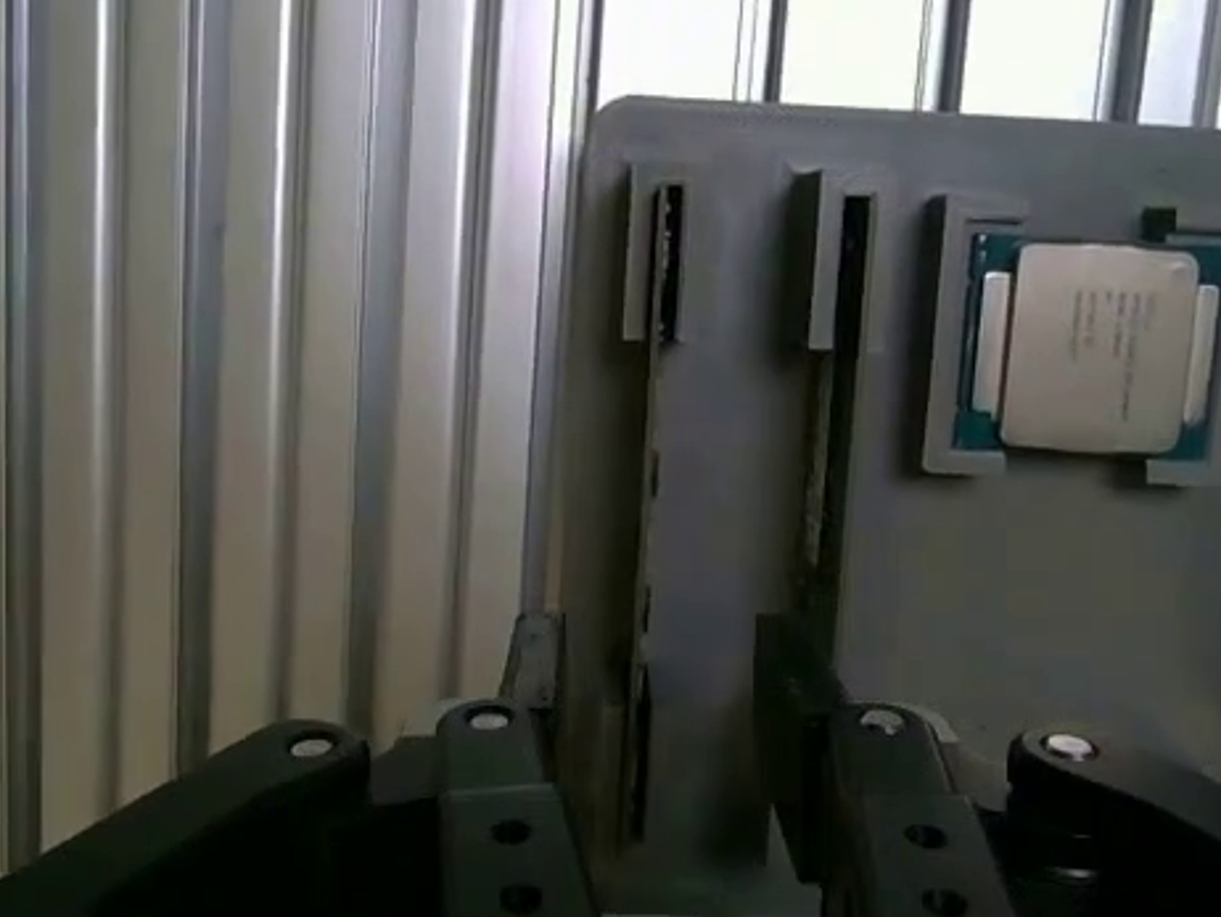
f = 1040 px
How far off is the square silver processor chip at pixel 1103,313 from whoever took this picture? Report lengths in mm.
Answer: roughly 209mm
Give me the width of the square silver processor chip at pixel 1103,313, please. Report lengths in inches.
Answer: roughly 1.4in
